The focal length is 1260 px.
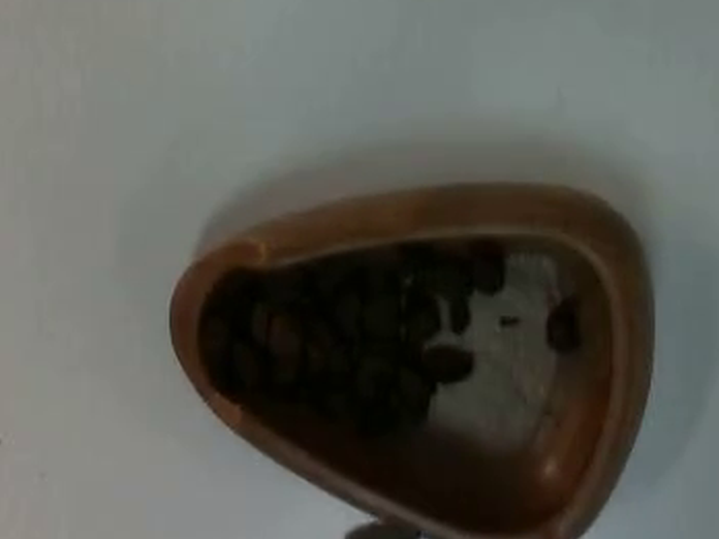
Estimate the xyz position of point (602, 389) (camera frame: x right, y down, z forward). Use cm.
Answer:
(4.8, 2.4, 24.9)

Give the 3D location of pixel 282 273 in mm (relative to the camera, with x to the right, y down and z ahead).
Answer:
(-15, 1, 254)

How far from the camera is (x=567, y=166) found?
259mm

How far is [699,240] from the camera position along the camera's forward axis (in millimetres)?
259

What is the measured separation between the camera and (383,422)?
262mm

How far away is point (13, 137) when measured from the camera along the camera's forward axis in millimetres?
270

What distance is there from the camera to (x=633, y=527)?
0.27m

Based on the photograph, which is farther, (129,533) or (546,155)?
(129,533)

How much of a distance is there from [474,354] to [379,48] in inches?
2.62

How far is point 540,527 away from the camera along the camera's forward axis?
252 millimetres

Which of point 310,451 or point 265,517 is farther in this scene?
point 265,517

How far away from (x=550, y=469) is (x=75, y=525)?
106 millimetres

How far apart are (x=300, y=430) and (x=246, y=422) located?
0.036 ft

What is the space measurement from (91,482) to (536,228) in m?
0.12

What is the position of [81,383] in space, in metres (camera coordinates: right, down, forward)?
(-0.059, 0.024, 0.278)

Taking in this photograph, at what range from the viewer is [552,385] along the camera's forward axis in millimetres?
261

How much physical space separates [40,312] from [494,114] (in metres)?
0.10

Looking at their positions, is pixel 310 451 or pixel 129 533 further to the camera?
pixel 129 533

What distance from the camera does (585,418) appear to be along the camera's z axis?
0.836 feet

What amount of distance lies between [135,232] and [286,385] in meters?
0.05

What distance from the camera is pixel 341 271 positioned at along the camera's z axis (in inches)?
10.06
